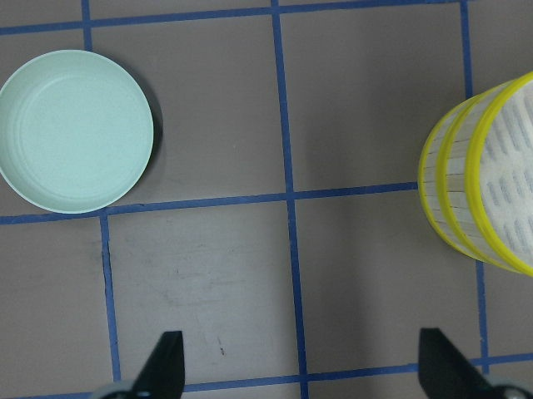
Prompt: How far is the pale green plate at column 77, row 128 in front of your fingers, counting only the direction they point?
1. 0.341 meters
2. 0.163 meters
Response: 1

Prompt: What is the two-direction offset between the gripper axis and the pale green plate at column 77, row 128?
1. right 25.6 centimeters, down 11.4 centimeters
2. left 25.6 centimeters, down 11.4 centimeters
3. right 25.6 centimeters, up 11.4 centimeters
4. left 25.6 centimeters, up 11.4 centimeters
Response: 4

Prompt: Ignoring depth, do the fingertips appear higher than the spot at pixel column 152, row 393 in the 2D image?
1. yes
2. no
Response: 1

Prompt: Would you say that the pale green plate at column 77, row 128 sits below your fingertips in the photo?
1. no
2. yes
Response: 1

